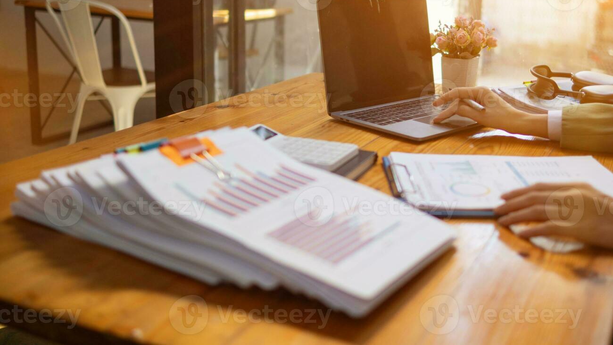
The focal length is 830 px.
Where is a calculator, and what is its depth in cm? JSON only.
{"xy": [308, 148], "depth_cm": 128.7}
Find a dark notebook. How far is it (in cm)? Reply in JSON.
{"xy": [358, 164], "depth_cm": 127.9}
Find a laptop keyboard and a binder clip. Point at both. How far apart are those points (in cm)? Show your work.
Laptop keyboard: pixel (397, 112), depth ≈ 165.0 cm
Binder clip: pixel (197, 155), depth ≈ 107.8 cm
Offset in the image plane ≈ 30.0 cm
Depth offset = 165.0 − 107.8 = 57.2 cm
Total distance = √(offset in the image plane² + depth offset²) = √(30.0² + 57.2²) = 64.6 cm
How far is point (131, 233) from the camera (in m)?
1.01
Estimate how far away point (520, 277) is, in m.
1.01
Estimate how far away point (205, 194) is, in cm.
101.0
